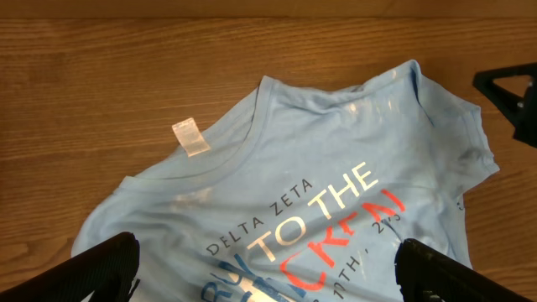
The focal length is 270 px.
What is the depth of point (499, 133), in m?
0.406
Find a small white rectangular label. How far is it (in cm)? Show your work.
Position in the image: (185, 129)
Edges: (181, 121), (199, 152)
Span in the image = √((199 - 181)² + (152 - 121)²) = 36 px
True span ≈ 4.4 cm
Distance = focal length · true span / span in the image = 270 · 4.4 / 36 = 33.0 cm
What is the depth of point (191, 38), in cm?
35.0
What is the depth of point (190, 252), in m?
0.299
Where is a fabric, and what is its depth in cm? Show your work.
Position in the image: (271, 219)
Edges: (121, 184), (482, 180)
Span in the image = √((482 - 121)² + (184 - 180)²) = 361 px
True span ≈ 46.7 cm
Distance = focal length · true span / span in the image = 270 · 46.7 / 361 = 34.9 cm
